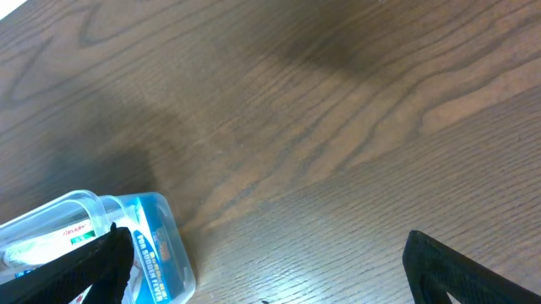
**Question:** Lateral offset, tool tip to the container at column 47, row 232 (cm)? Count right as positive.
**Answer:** -17.8

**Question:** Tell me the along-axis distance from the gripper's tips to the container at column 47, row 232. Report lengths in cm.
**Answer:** 9.8

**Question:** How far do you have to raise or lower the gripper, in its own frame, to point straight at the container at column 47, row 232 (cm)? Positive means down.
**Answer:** 8.0

